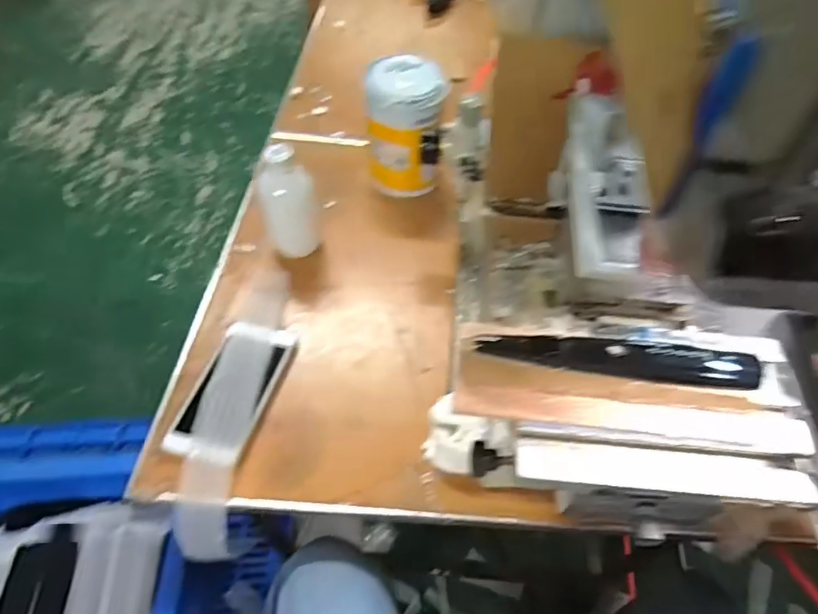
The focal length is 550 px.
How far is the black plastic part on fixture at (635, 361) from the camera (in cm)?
33.9
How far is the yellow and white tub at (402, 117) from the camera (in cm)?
73.7
